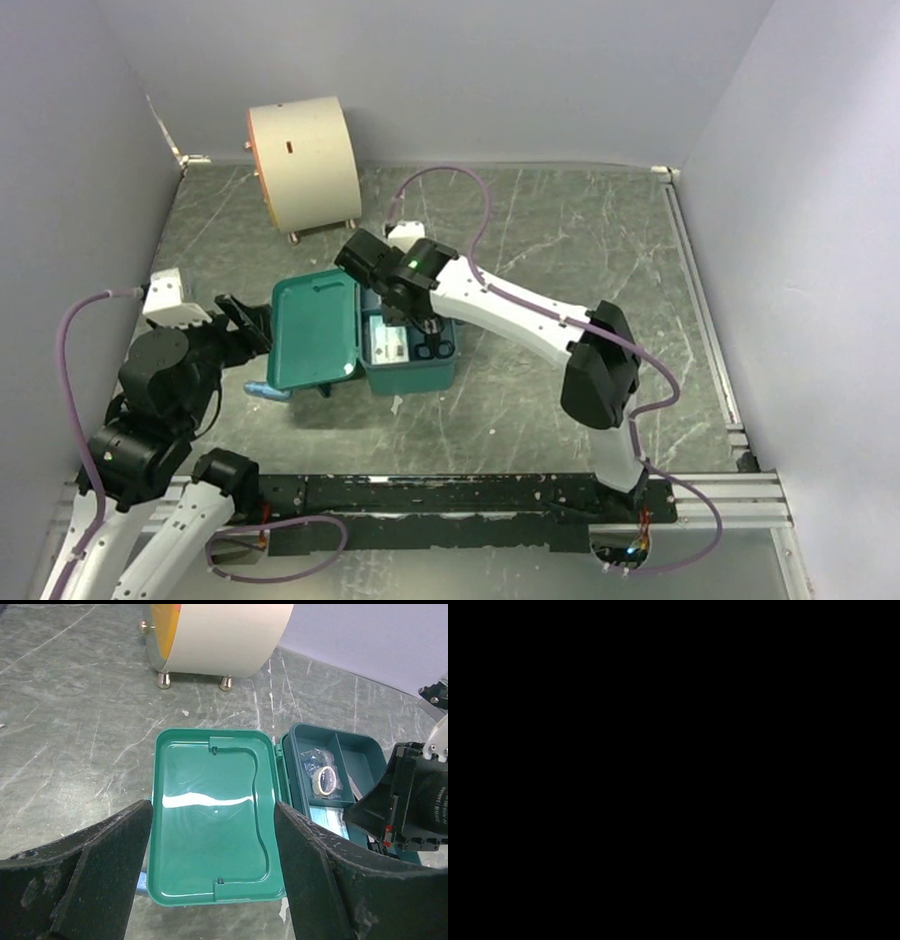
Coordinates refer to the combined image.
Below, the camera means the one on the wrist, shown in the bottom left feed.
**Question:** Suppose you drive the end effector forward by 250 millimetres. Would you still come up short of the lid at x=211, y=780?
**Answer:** No

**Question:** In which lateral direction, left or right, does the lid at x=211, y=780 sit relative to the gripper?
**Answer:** I'd say left.

